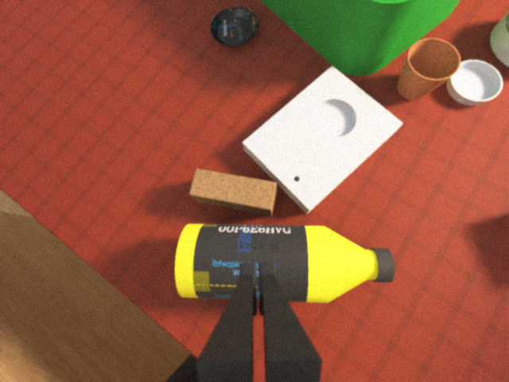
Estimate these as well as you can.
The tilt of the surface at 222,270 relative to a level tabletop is 14 deg.
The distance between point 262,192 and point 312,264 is 86 mm.
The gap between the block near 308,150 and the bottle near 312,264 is 20 mm.
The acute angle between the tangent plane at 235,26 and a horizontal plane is 0 deg.
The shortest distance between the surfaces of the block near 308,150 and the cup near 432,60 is 38 mm.
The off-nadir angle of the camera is 16 deg.
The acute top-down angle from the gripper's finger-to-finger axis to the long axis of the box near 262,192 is 12 deg.
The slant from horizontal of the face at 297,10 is 90 deg.
